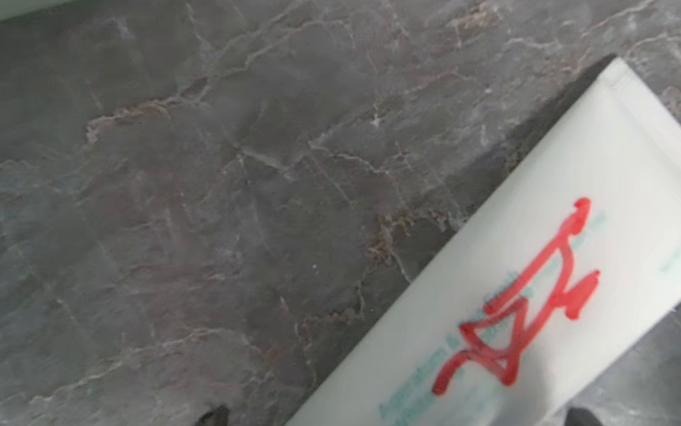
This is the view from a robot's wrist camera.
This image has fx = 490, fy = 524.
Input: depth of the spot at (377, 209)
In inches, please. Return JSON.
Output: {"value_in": 4.7}
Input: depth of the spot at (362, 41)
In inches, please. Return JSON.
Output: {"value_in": 4.6}
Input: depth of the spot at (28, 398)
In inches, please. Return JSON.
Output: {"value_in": 5.3}
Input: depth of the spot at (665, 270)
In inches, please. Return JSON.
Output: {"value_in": 4.1}
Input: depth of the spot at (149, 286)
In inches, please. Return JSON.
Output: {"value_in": 5.1}
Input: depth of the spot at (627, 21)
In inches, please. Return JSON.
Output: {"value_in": 4.3}
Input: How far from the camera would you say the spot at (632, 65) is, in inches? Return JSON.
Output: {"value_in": 4.3}
